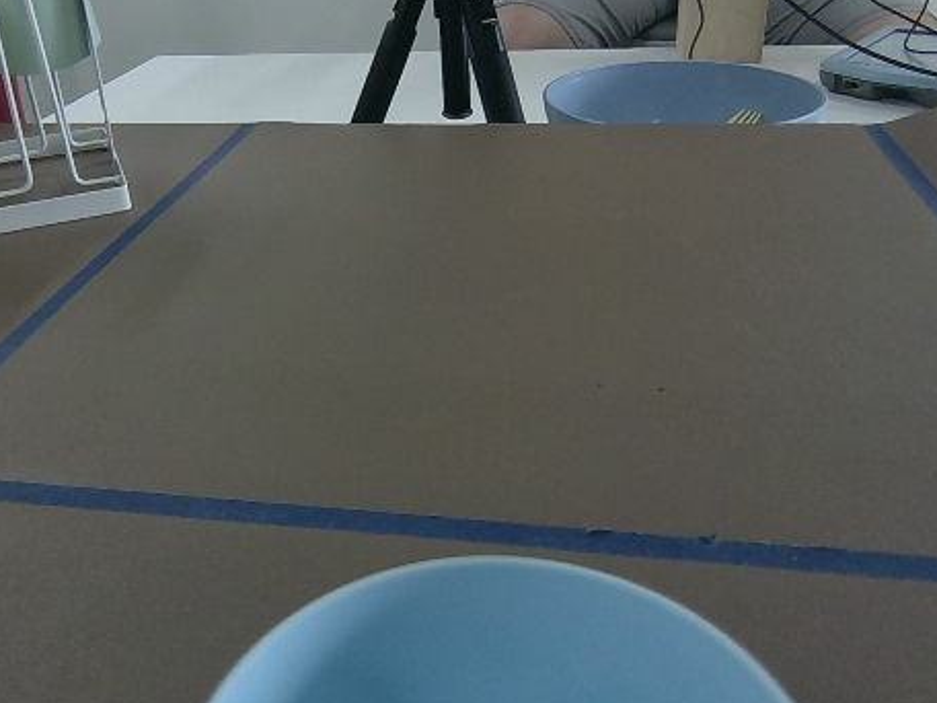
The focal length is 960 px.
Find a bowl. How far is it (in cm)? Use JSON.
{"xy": [670, 91], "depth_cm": 77.4}
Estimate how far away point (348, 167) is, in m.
0.573
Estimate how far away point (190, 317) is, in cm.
40.9
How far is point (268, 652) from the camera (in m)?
0.156
